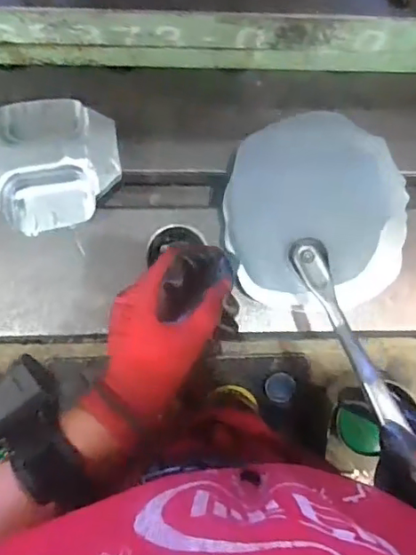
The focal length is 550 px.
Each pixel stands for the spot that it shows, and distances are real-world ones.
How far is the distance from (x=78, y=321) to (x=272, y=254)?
0.585 feet

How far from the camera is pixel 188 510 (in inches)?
9.73

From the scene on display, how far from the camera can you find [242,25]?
428 mm

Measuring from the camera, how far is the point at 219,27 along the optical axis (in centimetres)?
42.8

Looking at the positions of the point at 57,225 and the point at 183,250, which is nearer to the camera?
the point at 183,250

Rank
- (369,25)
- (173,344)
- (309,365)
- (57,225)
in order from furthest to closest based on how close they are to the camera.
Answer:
(309,365) → (57,225) → (369,25) → (173,344)

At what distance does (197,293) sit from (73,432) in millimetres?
120

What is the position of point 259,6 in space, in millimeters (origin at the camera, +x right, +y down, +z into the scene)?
(40, -211, 418)

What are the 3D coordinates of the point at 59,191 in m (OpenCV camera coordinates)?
(-0.124, -0.072, 0.460)

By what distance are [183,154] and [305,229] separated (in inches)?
6.31

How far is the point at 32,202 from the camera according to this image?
1.507 ft

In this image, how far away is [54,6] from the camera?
40.6 cm

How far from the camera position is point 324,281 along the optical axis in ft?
1.268

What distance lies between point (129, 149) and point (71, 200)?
0.080 metres

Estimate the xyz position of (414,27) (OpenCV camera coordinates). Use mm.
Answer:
(165, -199, 425)

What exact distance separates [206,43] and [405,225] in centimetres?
22.7

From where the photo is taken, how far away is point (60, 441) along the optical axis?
0.354 m

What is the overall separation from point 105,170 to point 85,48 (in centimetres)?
10.7

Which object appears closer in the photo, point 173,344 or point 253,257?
point 173,344

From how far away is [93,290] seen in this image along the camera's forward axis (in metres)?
0.479

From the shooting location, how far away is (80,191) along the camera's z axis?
462 millimetres

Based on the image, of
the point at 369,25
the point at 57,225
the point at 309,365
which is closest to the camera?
the point at 369,25

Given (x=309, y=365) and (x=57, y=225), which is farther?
(x=309, y=365)
